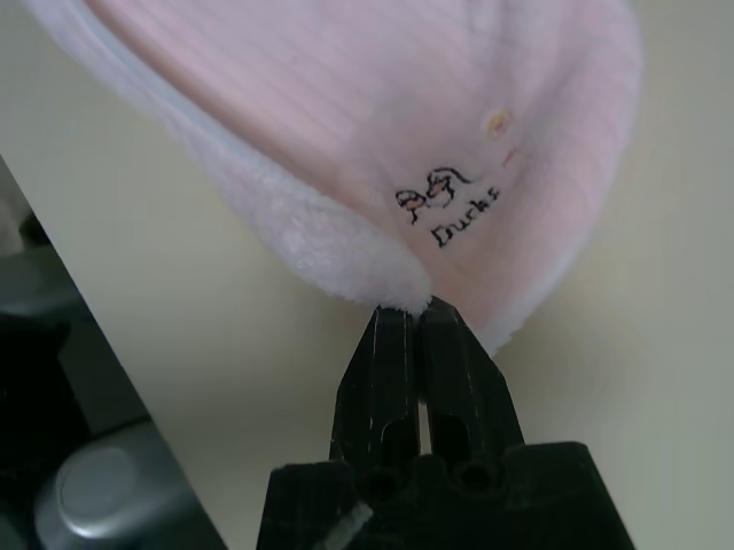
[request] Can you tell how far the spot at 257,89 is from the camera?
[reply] About 19.6 cm from the camera.
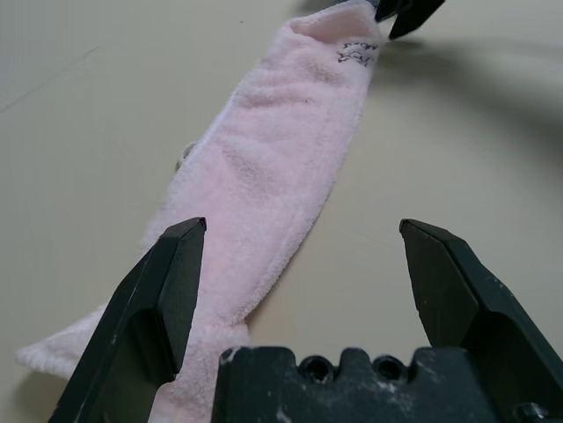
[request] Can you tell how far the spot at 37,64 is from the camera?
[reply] About 45.8 cm from the camera.
